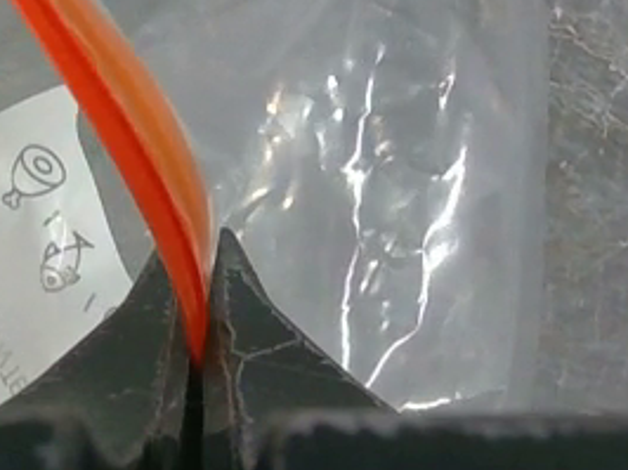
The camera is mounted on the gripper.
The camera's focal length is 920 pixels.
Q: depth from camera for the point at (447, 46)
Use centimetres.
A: 32.0 centimeters
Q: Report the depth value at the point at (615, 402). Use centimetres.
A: 37.9 centimeters
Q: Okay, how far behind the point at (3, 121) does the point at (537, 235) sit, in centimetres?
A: 7.1 centimeters
